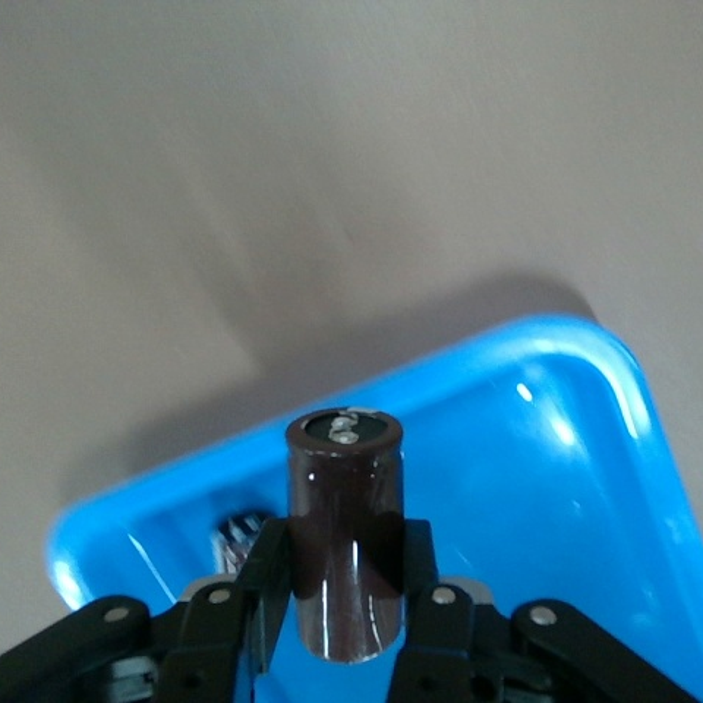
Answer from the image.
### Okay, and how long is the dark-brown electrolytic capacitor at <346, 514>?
roughly 66 mm

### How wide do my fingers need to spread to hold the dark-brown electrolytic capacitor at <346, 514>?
roughly 29 mm

